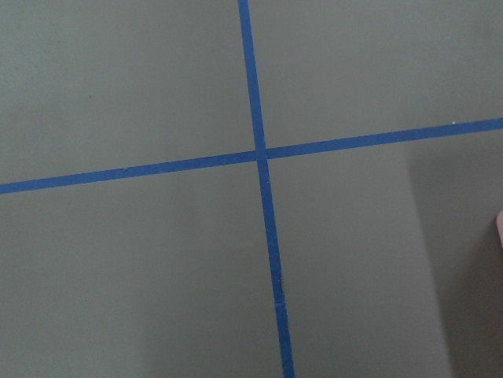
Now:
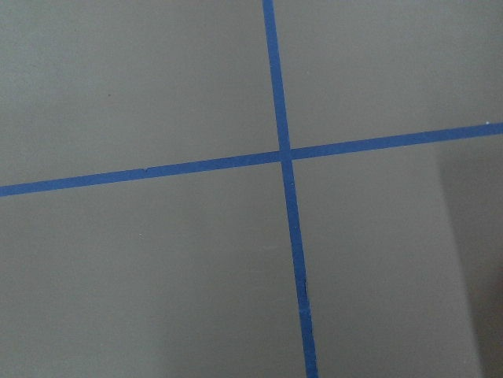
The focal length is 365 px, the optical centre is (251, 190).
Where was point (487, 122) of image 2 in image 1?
[454, 122]
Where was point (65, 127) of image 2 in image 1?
[47, 129]
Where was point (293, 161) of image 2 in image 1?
[268, 161]
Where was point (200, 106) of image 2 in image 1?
[178, 107]
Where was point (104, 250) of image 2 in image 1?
[85, 248]
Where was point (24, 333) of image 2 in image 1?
[7, 330]
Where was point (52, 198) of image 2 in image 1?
[34, 198]
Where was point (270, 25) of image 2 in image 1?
[246, 29]
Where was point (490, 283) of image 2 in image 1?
[456, 277]
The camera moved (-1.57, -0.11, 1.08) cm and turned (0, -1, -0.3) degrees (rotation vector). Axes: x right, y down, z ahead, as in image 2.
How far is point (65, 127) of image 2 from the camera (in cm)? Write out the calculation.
Same point in image 1: (47, 129)
Lens distortion: small
Corrected for the turn = (47, 129) rotated by (0, 1, 0.3) degrees = (56, 129)
Parallax in x = 56 − 65 = -9 px, too small to triangulate
Estimated depth ≈ 36.0 cm
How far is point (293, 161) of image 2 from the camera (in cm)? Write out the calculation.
Same point in image 1: (268, 161)
Lens distortion: small
Corrected for the turn = (268, 161) rotated by (0, 1, 0.3) degrees = (275, 161)
Parallax in x = 275 − 293 = -18 px
Pixels from centre = 275 − 251 = 24 px
Depth = (focal length × move right − pixels from centre × move ahead) / parallax = (365 × (-1.57) − 24 × 1.08) / (-18) = (-573.05 − 25.92) / (-18) = -598.97 / (-18) = 33.3 cm
